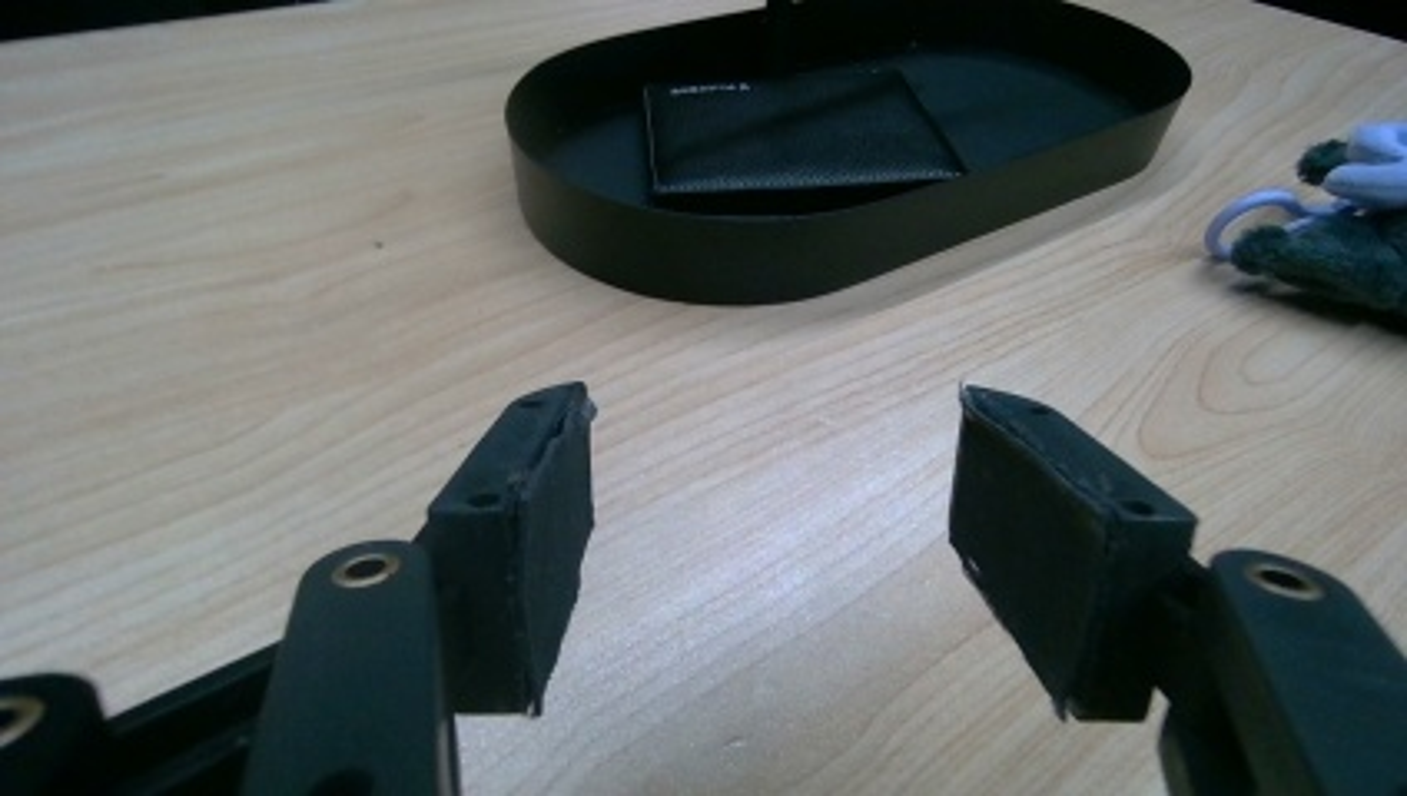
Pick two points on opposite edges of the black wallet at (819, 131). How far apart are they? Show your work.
Physical size ≈ 10.9 cm
Endpoints: (647, 146), (935, 122)
Size in pixels = √((935 − 647)² + (146 − 122)²) = 289 px
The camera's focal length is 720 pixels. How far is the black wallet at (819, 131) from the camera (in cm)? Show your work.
Distance = focal length × physical size ÷ size in pixels = 720 × 10.9 ÷ 289 = 27.2 cm
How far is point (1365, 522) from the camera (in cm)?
17.3
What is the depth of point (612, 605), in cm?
15.2
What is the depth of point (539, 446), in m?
0.084
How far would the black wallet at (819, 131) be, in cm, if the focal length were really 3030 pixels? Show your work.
Distance = focal length × physical size ÷ size in pixels = 3030 × 10.9 ÷ 289 = 114.3 cm
